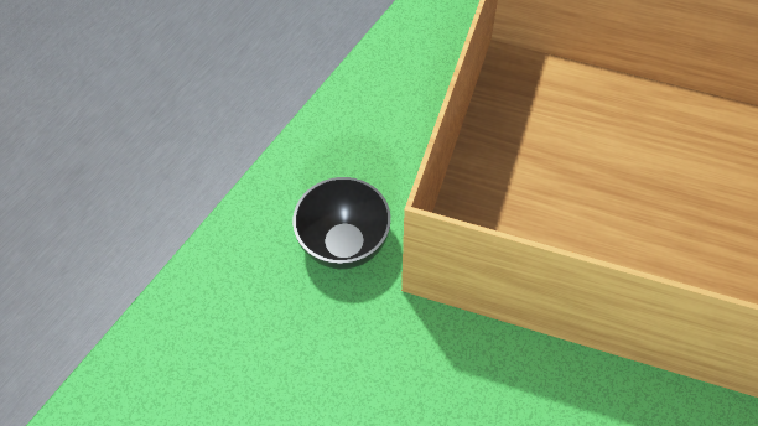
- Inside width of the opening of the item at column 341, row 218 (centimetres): 8.4 centimeters
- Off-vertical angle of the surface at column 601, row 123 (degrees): 90 deg
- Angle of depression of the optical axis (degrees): 61 deg
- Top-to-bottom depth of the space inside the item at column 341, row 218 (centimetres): 4.4 centimeters
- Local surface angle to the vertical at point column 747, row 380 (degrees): 0 deg
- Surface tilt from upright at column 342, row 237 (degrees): 90 deg
